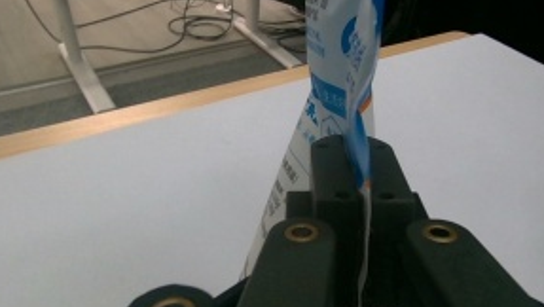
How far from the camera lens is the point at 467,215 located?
0.28 metres

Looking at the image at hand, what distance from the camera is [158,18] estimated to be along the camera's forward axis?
2.06 m

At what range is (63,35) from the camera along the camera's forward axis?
1551mm

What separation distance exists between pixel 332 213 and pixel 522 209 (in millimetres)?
267

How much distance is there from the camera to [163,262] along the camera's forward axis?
234 millimetres

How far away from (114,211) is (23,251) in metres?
0.05

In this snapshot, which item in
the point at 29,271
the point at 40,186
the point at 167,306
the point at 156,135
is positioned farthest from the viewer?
the point at 156,135

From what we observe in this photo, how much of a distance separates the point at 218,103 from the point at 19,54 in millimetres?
1608

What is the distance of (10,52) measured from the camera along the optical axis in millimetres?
1668

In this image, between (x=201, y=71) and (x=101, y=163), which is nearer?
(x=101, y=163)

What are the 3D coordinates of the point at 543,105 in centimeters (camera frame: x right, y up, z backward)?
(28.8, 5.2, -40.9)

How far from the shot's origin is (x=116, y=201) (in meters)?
0.27

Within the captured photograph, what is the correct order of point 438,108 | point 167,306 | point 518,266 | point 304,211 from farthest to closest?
point 438,108 > point 518,266 > point 304,211 > point 167,306

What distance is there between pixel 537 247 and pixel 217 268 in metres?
0.21

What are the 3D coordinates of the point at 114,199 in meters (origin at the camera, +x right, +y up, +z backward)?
(-0.097, -0.030, -0.267)

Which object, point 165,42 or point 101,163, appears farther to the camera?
point 165,42

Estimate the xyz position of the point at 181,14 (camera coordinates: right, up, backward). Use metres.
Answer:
(-0.431, 0.672, -2.108)

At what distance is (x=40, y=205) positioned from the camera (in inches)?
10.23

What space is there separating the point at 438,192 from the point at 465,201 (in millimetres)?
20

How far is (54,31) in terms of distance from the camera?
181.2 centimetres

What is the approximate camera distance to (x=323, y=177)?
9.4cm

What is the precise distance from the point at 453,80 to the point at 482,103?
4.6 centimetres

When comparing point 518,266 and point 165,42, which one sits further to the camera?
point 165,42
